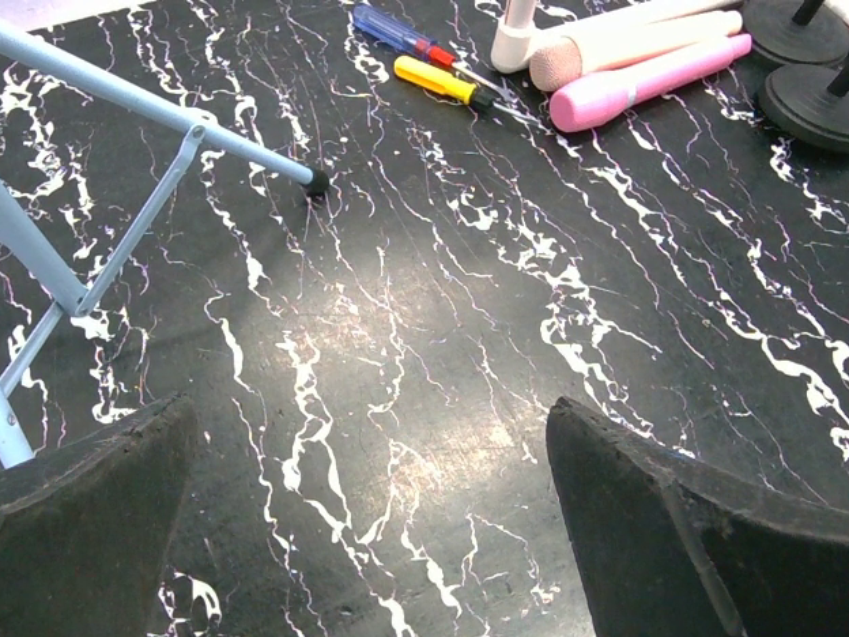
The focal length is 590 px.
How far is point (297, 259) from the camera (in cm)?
46.6
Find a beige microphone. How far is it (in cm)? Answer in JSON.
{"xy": [596, 51], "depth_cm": 52.4}
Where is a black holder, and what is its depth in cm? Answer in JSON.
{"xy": [800, 34], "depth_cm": 58.1}
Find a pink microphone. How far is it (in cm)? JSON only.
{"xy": [608, 91], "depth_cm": 51.0}
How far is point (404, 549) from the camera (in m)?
0.371
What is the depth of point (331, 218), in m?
0.485
